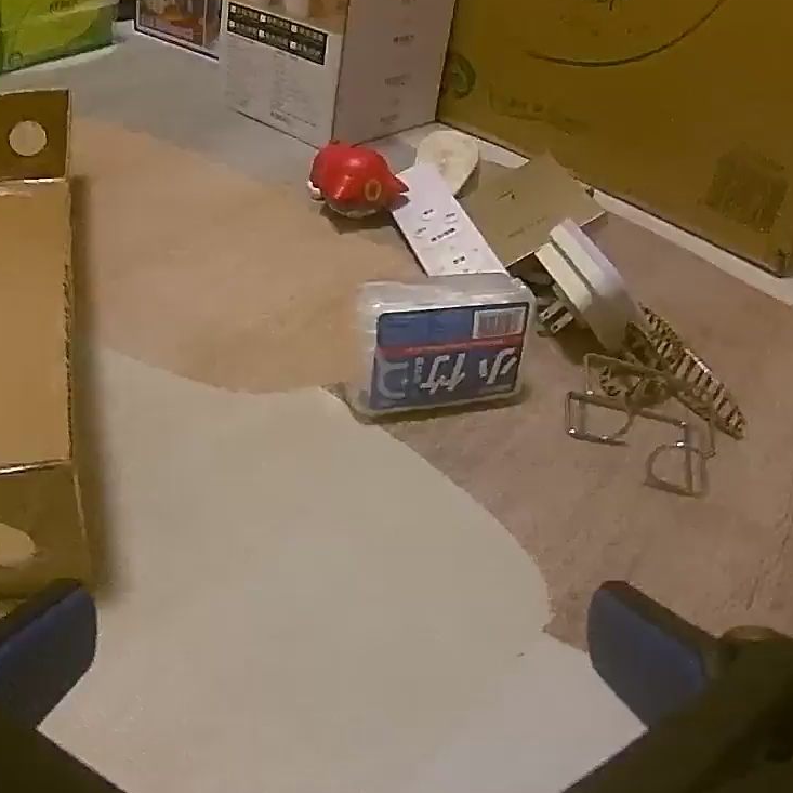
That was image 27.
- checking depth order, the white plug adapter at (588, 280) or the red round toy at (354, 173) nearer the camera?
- The white plug adapter
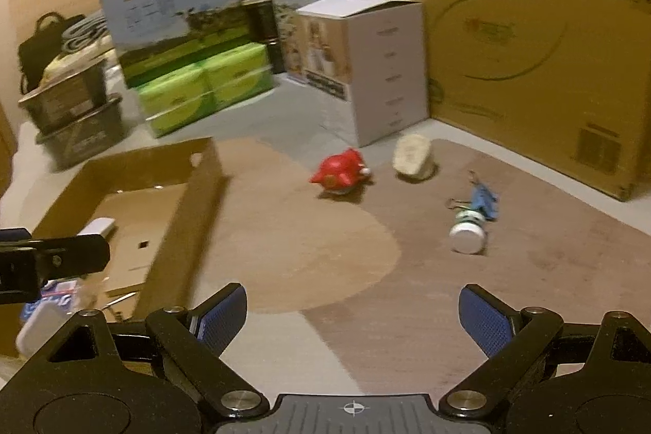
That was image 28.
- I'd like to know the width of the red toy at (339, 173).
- About 6.0 cm
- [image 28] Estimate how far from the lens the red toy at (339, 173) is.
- About 41.6 cm
